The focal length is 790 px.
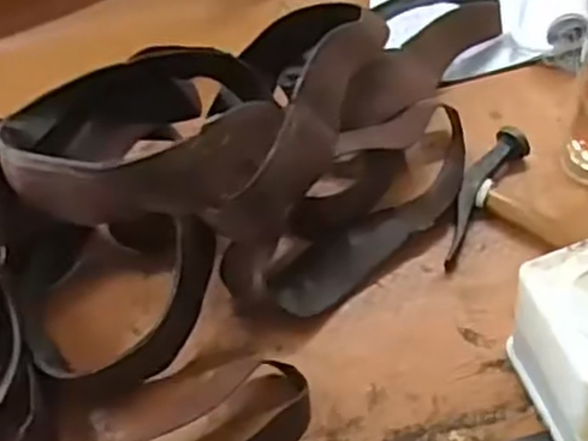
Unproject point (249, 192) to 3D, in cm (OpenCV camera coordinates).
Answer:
(-3.2, -2.0, 62.2)

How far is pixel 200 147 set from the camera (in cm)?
60.1

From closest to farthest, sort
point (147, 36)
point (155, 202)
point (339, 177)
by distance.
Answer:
point (155, 202)
point (339, 177)
point (147, 36)

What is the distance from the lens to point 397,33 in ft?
2.919

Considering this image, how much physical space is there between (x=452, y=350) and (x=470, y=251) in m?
0.099

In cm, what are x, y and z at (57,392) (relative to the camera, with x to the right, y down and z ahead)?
(-18.4, 13.8, 64.7)

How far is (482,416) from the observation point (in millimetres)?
625

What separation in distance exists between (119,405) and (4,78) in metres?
0.455

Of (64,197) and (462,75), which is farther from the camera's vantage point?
(462,75)

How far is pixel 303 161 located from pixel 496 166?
19.7 centimetres

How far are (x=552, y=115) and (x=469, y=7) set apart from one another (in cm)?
14.6

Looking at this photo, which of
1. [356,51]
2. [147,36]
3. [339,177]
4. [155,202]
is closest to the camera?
[155,202]

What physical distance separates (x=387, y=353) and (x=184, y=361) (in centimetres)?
17.4

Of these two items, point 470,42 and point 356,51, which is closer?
point 356,51

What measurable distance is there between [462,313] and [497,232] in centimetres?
8.5

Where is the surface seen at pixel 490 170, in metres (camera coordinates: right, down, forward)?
(0.183, -0.047, 0.720)

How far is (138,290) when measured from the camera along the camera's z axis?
0.729m

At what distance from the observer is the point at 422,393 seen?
0.641 m

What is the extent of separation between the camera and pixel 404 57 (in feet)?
2.511

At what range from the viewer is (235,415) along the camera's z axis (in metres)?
0.657

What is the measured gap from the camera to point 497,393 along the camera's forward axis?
0.630m

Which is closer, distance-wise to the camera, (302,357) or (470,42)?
(302,357)

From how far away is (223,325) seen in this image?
69.8 cm
